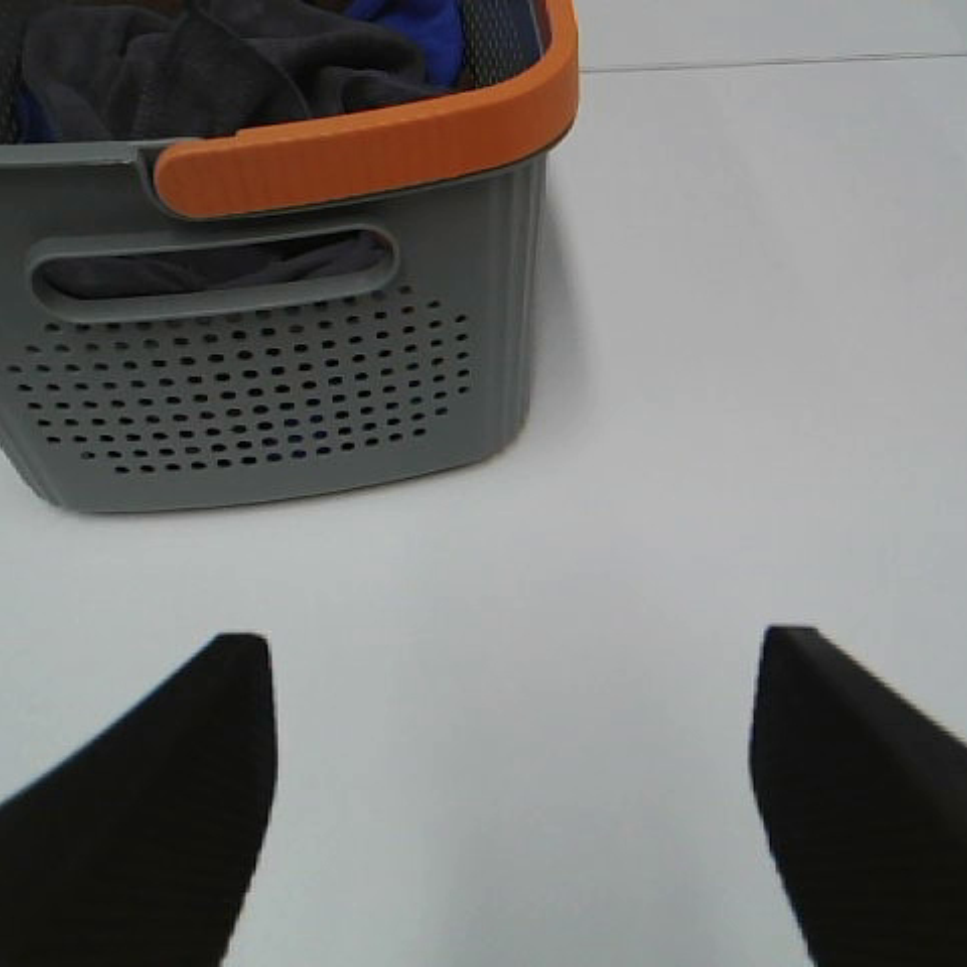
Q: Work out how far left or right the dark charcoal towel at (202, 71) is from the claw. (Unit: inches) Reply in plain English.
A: With respect to the gripper tips, the lateral displacement of the dark charcoal towel at (202, 71) is 5.2 in left.
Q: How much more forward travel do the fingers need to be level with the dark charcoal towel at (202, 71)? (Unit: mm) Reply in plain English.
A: The forward offset of the dark charcoal towel at (202, 71) from the gripper's fingertips along the tool axis is 380 mm.
